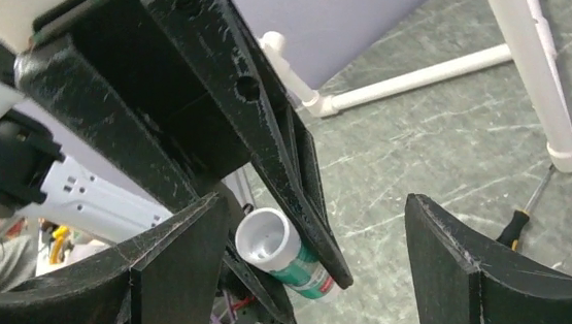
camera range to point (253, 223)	16.2 centimeters.
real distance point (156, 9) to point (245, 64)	3.2 centimeters.
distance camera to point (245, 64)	15.3 centimeters.
